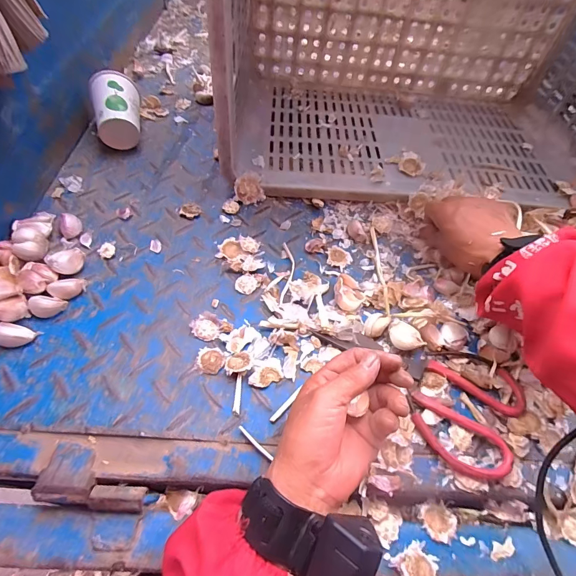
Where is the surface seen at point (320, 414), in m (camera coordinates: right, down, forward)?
(0.023, 0.090, 0.253)

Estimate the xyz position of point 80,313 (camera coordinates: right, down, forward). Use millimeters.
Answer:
(-210, 26, 358)

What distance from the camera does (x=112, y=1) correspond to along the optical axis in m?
0.573

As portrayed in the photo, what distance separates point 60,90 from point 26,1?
0.143m

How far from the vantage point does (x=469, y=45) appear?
23.07 inches

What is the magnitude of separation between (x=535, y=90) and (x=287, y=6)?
449 millimetres

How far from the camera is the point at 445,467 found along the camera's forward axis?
300 millimetres

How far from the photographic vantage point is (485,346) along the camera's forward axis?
0.351m

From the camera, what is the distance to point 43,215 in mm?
406

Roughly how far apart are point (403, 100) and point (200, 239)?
446 mm

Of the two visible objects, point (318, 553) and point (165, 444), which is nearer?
point (318, 553)

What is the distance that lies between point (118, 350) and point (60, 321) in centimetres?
7.0

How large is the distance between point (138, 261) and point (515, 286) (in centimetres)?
37.0

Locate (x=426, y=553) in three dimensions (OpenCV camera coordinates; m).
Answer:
(0.110, 0.210, 0.281)

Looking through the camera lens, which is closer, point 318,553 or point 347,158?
point 318,553

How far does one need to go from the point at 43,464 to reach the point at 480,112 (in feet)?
2.523

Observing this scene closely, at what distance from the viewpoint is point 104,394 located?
312mm

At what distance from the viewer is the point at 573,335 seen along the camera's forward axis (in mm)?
236

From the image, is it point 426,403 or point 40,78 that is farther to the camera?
point 40,78

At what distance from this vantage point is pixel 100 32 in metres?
0.544

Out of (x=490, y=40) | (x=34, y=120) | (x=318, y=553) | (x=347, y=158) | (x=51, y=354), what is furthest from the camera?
(x=490, y=40)

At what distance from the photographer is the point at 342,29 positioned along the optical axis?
1.863 ft

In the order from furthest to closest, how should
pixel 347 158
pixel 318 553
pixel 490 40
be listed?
pixel 490 40 > pixel 347 158 > pixel 318 553
